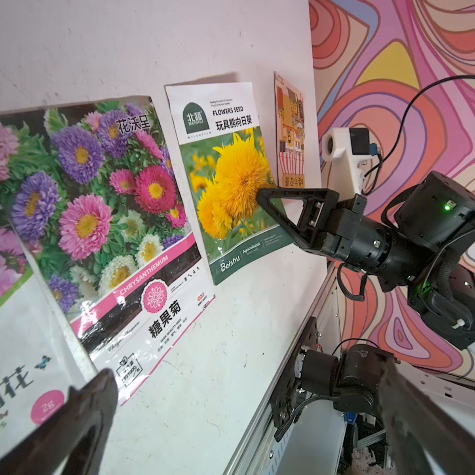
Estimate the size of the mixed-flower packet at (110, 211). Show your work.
Real span ≈ 17.4 cm
Edge pixels: (49, 107), (181, 333)
Span in pixels = √((181 − 49)² + (333 − 107)²) = 262 px
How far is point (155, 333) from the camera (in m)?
0.21
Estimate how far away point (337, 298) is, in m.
0.72
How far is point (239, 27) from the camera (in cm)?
29.2
